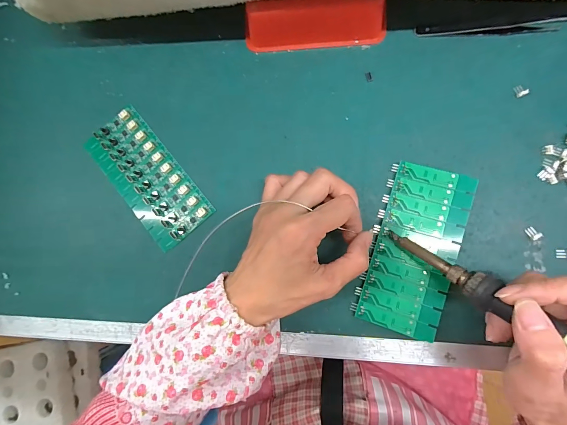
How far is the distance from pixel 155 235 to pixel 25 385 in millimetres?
412

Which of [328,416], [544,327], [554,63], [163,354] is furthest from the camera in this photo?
[328,416]

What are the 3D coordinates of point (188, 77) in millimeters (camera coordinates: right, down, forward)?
(-94, -134, 305)

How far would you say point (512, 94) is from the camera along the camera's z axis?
26.7 centimetres

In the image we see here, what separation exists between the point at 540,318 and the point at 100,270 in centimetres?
34.5

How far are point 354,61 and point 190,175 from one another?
0.186 meters

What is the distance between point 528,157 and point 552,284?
0.452 feet

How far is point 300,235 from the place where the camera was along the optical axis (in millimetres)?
208

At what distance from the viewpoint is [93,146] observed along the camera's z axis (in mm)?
303

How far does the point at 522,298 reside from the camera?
0.178 metres

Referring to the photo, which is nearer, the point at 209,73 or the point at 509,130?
the point at 509,130

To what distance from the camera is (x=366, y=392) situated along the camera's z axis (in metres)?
0.352

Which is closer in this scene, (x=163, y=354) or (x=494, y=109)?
(x=163, y=354)

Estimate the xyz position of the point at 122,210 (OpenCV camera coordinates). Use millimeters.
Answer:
(-156, -2, 298)

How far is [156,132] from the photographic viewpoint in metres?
0.302

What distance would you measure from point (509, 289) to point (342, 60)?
22.8cm

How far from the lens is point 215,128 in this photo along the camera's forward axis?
0.971 feet

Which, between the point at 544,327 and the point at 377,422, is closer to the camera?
the point at 544,327

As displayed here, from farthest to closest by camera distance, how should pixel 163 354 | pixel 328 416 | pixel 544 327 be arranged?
pixel 328 416
pixel 163 354
pixel 544 327

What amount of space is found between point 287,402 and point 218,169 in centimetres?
28.2

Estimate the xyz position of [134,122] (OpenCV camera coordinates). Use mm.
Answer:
(-146, -88, 301)

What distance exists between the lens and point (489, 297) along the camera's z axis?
0.634 ft

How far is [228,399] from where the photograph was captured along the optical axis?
0.233 m
